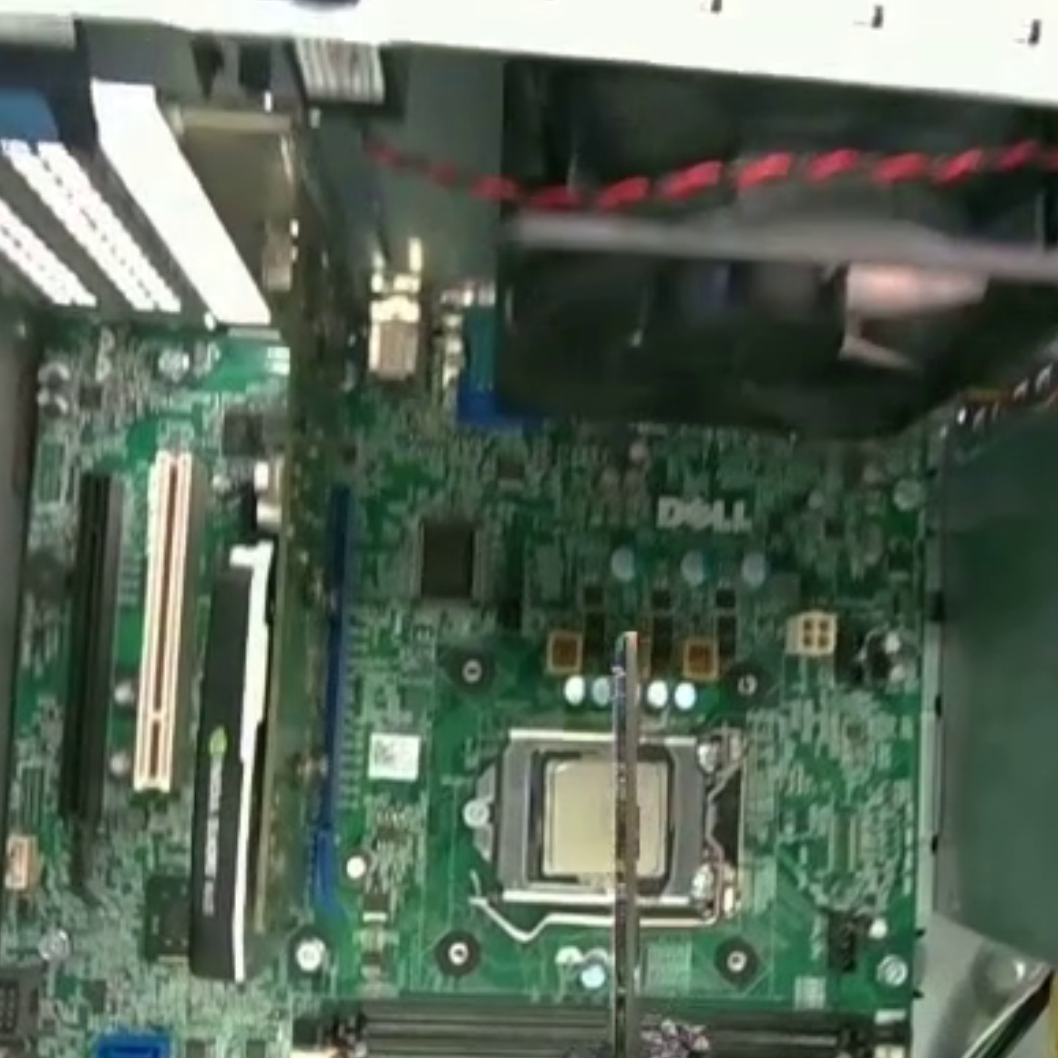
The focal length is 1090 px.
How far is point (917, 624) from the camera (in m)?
0.30
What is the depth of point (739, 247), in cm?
15.5
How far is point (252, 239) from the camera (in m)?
0.24
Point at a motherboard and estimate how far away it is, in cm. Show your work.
Position in the image: (340, 578)
Endpoints: (10, 781), (917, 869)
Size in the image = √((917 − 10)² + (869 − 781)²) = 911 px
Physical size ≈ 24.5 cm
Distance = focal length × physical size ÷ size in the image = 1090 × 24.5 ÷ 911 = 29.3 cm
